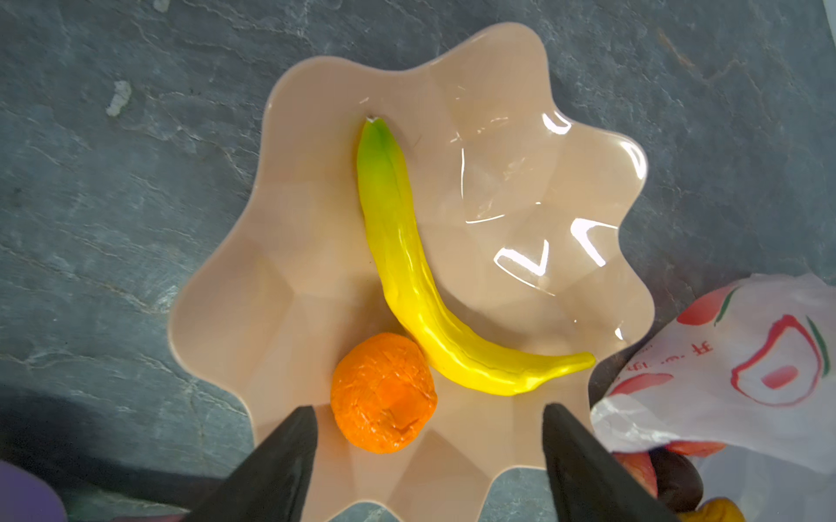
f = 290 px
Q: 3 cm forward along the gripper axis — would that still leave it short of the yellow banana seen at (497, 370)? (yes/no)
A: yes
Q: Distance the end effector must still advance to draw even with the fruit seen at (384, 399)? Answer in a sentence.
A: For the fingertips to be even with the fruit seen at (384, 399), the arm must advance 1.6 in.
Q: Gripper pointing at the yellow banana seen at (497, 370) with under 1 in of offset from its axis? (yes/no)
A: no
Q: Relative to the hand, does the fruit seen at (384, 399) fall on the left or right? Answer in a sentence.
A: For alignment with the fruit seen at (384, 399), the direction of travel is left.
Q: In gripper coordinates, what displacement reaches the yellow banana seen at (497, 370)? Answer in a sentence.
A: The hand-frame displacement from the fingertips to the yellow banana seen at (497, 370) is 1.9 in right, 2.0 in down and 2.7 in forward.
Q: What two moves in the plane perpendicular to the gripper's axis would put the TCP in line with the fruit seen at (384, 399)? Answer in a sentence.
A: The in-plane displacement from the gripper axis to the fruit seen at (384, 399) amounts to 0.7 in left and 1.6 in down.
